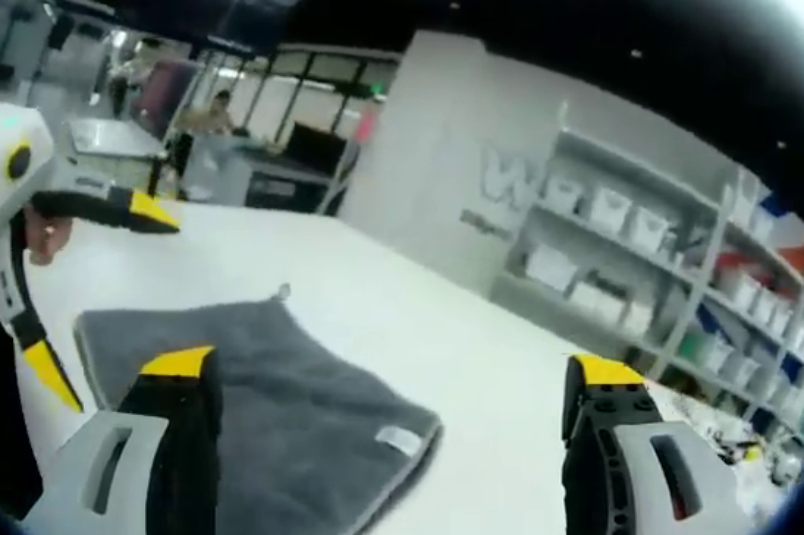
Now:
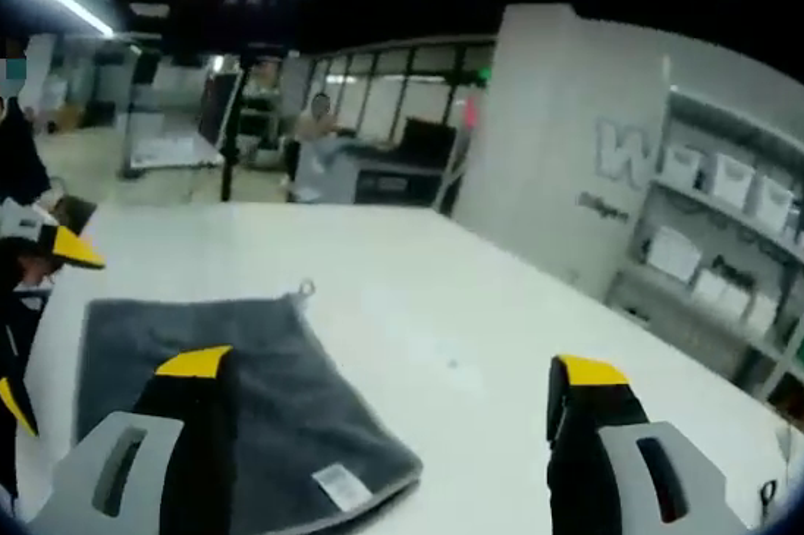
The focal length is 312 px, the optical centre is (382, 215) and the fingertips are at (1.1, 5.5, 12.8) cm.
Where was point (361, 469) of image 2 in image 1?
[406, 425]
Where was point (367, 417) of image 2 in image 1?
[388, 390]
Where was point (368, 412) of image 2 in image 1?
[388, 387]
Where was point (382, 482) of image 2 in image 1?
[424, 431]
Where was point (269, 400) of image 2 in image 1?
[302, 384]
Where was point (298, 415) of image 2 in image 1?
[332, 394]
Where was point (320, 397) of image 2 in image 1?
[342, 379]
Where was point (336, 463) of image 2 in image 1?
[387, 426]
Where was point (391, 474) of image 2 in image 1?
[426, 425]
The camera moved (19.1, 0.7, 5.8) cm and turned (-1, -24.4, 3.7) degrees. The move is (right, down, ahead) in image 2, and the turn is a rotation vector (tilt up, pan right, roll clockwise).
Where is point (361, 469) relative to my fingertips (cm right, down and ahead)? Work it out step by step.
Match in image 1: (406, 425)
Lens distortion: too large to triangulate
Depth ~ 21.7 cm
Right of the camera ~ -2.0 cm
Down from the camera ~ 23.7 cm
From the fingertips = (right, down, depth) - fingertips = (-2.0, 23.7, 21.7) - (1.1, 5.5, 12.8) = (-3.1, 18.2, 8.9) cm
Between the fingers? no
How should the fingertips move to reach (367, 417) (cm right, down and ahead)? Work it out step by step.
Match in image 1: (388, 390)
Lens distortion: noticeable, but triangulation still works here
Without the rotation = (388, 390) rotated by (1, 24.4, -3.7) degrees = (543, 397)
Parallax in x = 543 - 367 = 176 px
Pixels from centre = 543 - 382 = 161 px
Depth = (focal length * move right - pixels from centre * move ahead) / parallax = (312 * 19.1 - 161 * 5.8) / 176 = (5959.2 - 933.8) / 176 = 5025.4 / 176 = 28.6 cm
Right of the camera ~ -1.7 cm
Down from the camera ~ 21.9 cm
From the fingertips = (right, down, depth) - fingertips = (-1.7, 21.9, 28.6) - (1.1, 5.5, 12.8) = (-2.8, 16.4, 15.8) cm
Between the fingers? no
